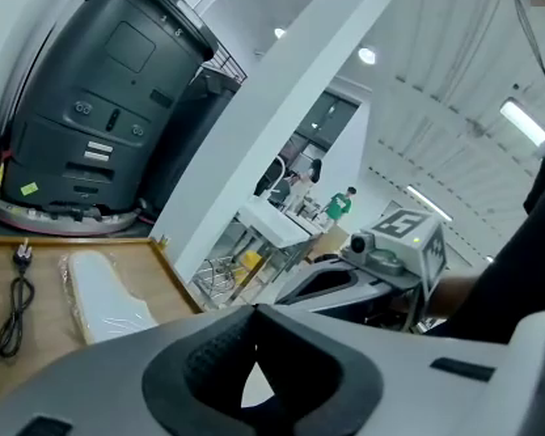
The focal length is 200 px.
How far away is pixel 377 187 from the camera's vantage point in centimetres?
523.5

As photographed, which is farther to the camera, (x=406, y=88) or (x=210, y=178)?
(x=406, y=88)

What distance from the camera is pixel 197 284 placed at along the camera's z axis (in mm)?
1120

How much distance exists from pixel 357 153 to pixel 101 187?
583.4 cm

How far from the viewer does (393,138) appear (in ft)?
10.576

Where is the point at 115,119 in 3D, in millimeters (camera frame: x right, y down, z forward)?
(-562, -358, 540)

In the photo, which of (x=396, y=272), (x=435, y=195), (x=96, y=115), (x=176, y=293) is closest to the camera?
(x=396, y=272)

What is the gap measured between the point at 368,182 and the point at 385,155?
4.648 feet

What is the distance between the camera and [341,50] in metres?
0.720

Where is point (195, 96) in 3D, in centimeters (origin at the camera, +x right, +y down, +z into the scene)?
(-43.6, -71.3, 98.1)

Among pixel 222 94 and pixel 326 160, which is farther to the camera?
pixel 326 160

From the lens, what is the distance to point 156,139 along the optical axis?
761mm

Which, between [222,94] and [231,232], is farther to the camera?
[231,232]

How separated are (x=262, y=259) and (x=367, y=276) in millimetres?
779

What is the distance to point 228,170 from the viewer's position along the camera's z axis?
753 mm

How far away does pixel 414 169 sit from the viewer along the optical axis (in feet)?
11.986

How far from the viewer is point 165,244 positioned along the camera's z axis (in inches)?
17.99

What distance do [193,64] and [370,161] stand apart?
5210 millimetres

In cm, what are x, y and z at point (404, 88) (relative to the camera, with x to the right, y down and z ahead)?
(169.6, -161.3, 198.8)

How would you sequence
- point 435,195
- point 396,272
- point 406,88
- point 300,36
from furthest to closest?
point 435,195 → point 406,88 → point 300,36 → point 396,272

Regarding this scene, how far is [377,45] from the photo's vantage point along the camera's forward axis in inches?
58.63

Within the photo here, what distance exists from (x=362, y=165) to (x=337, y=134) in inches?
52.65

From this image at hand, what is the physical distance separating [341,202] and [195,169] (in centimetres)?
445.8
